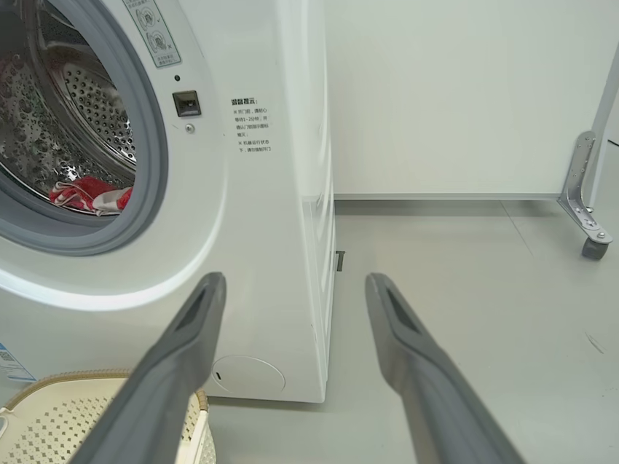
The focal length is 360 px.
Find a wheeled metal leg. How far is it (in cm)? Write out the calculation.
Location: (570, 197)
Opposite edges: (573, 151), (591, 258)
Apparent span = sqrt((591 - 573)^2 + (258 - 151)^2) = 109 px
Actual span ≈ 23.7 cm
Distance = focal length * actual span / apparent span = 360 * 23.7 / 109 = 78.3 cm
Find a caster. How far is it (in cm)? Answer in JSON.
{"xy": [593, 250], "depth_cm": 72.5}
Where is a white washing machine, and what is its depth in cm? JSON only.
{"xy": [7, 95], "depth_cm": 57.6}
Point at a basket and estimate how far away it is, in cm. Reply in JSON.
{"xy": [49, 416], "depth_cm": 48.1}
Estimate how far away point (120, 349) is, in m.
0.503
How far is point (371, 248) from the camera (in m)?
0.859
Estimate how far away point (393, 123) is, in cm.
81.1
